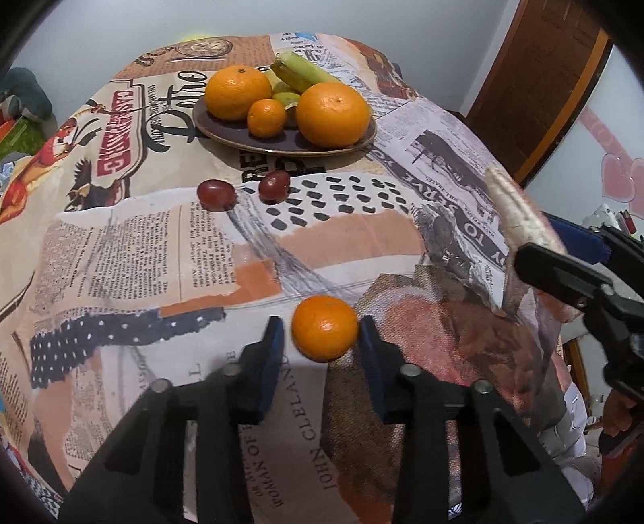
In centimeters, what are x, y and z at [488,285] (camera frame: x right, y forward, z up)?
(14.6, 18.4, -2.3)

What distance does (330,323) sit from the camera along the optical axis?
106 millimetres

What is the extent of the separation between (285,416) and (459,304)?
0.14m

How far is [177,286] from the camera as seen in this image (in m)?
0.13

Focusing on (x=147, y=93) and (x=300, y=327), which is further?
(x=147, y=93)

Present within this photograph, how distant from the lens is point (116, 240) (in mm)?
133

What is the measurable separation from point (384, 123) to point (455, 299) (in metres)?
0.22

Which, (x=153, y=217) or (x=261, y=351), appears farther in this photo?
(x=153, y=217)

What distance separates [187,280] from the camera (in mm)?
131

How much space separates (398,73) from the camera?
42.26 inches

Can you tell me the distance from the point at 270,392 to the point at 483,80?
234.9cm

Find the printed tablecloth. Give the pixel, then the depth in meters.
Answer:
(121, 250), 0.130 meters

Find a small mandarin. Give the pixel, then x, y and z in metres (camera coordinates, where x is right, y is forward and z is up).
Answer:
(324, 329), at (0.001, 0.105, -0.030)

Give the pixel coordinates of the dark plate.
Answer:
(226, 133)

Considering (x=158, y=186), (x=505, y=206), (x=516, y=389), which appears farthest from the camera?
(x=158, y=186)

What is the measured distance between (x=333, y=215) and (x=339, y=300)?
0.08 meters

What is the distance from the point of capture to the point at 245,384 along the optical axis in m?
0.07

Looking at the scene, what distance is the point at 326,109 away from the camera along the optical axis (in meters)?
0.17

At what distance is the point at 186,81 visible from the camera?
280mm

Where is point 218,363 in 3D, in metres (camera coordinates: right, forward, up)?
(-0.053, 0.110, -0.053)
